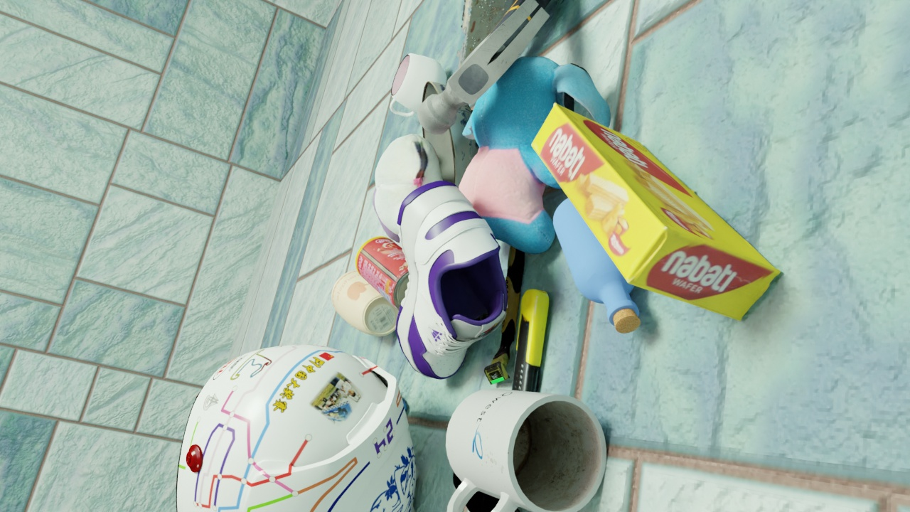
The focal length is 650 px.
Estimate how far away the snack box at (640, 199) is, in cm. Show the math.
Edges: (541, 127), (745, 314)
True size across the line of sight ≈ 19.3 cm
Size in the image = √((745 − 541)² + (314 − 127)²) = 277 px
Depth = focal length × true size / size in the image = 650 × 19.3 / 277 = 45.3 cm
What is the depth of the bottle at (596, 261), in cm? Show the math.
Edges: (553, 212), (638, 328)
True size across the line of sight ≈ 11.1 cm
Size in the image = √((638 − 553)² + (328 − 212)²) = 144 px
Depth = focal length × true size / size in the image = 650 × 11.1 / 144 = 50.1 cm
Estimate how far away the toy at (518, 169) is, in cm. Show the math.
Edges: (579, 66), (497, 238)
True size across the line of sight ≈ 19.3 cm
Size in the image = √((579 − 497)² + (238 − 66)²) = 191 px
Depth = focal length × true size / size in the image = 650 × 19.3 / 191 = 65.7 cm
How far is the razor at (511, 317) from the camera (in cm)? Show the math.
Edges: (516, 249), (494, 383)
True size across the line of sight ≈ 13.4 cm
Size in the image = √((516 − 494)² + (383 − 249)²) = 136 px
Depth = focal length × true size / size in the image = 650 × 13.4 / 136 = 64.0 cm
